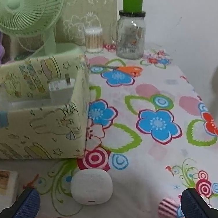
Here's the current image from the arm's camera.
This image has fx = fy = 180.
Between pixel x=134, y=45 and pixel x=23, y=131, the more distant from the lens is pixel x=134, y=45.
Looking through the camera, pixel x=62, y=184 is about 22.0 cm away.
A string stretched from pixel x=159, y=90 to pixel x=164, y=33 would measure 33.4 cm.
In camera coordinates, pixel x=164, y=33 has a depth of 60.0 cm.
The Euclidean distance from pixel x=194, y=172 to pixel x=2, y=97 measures 31.2 cm.
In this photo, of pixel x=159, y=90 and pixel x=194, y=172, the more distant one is pixel x=159, y=90.
